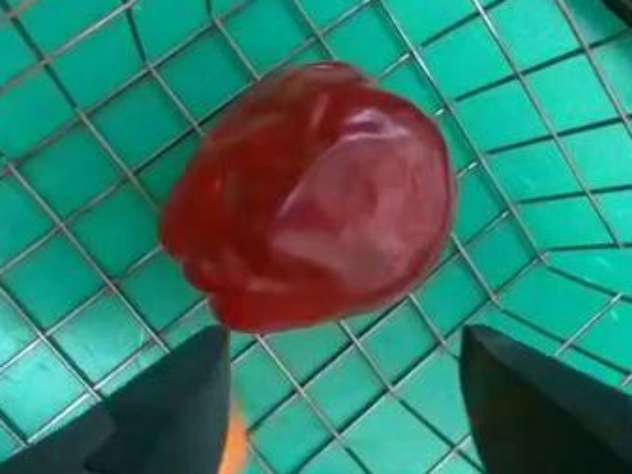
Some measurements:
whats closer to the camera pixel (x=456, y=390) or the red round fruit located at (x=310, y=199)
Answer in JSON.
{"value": "red round fruit located at (x=310, y=199)"}

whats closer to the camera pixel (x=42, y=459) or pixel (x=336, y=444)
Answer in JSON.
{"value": "pixel (x=42, y=459)"}

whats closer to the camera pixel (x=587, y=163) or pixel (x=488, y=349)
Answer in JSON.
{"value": "pixel (x=488, y=349)"}

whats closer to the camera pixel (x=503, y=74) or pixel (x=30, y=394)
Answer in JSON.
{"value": "pixel (x=30, y=394)"}

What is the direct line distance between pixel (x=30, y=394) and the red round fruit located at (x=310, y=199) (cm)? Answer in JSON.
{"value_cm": 12.6}

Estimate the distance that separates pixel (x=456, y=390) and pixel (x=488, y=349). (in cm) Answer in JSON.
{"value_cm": 16.9}

